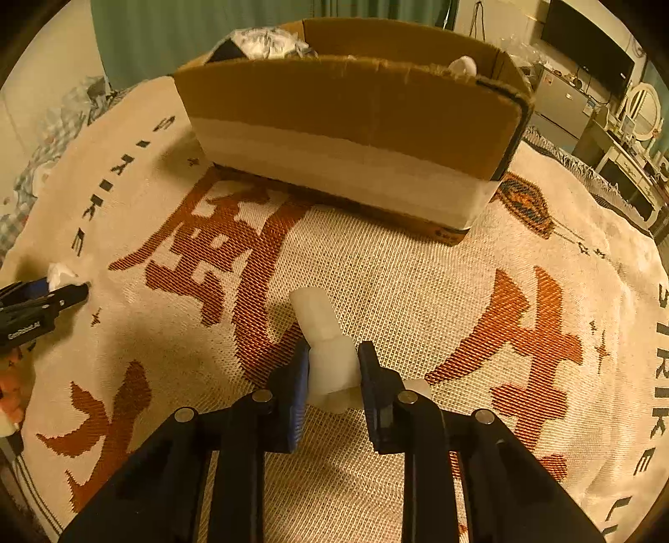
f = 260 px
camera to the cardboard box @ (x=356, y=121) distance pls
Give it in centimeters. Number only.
10.2
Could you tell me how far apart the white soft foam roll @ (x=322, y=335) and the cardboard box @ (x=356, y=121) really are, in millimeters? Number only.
102
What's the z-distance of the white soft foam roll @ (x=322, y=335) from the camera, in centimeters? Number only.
12.1
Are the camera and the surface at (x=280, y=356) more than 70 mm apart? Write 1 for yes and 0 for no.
1
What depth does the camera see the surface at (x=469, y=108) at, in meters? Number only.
0.075
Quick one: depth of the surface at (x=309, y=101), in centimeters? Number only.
9.9
